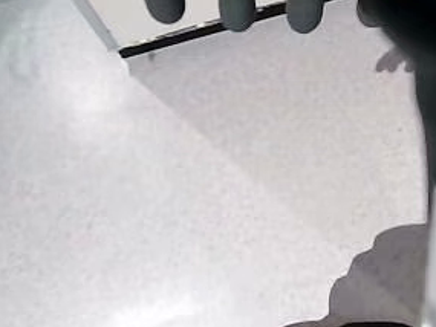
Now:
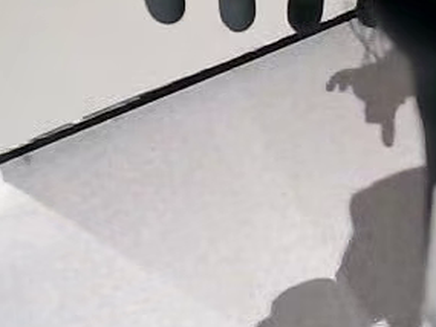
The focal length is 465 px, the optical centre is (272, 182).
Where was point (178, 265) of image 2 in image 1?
[284, 180]
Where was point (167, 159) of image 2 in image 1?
[285, 75]
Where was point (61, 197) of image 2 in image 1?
[181, 97]
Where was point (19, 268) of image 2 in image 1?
[138, 156]
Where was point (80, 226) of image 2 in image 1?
[196, 128]
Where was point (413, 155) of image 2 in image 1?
out of view
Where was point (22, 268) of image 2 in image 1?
[140, 156]
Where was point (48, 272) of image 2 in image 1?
[163, 165]
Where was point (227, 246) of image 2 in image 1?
[334, 170]
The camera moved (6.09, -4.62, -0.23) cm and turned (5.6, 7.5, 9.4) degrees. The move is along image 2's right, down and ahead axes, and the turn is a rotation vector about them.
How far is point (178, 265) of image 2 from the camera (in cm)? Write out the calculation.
Match in image 1: (284, 180)
Lens distortion: small
Corrected for the turn = (284, 180) rotated by (-5.6, -7.5, -9.4) degrees = (226, 229)
Shift in x = 226 - 178 = 48 px
Pixels from centre = 226 - 272 = -46 px
Depth = (focal length * move right - pixels from centre * move ahead) / shift = (465 * 6.09 - (-46) * (-0.23)) / 48 = (2831.85 - 10.58) / 48 = 2821.27 / 48 = 58.8 cm
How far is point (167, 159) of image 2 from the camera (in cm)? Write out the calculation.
Match in image 1: (285, 75)
Lens distortion: small
Corrected for the turn = (285, 75) rotated by (-5.6, -7.5, -9.4) degrees = (211, 126)
Shift in x = 211 - 167 = 44 px
Pixels from centre = 211 - 272 = -61 px
Depth = (focal length * move right - pixels from centre * move ahead) / shift = (465 * 6.09 - (-61) * (-0.23)) / 44 = (2831.85 - 14.03) / 44 = 2817.82 / 44 = 64.0 cm
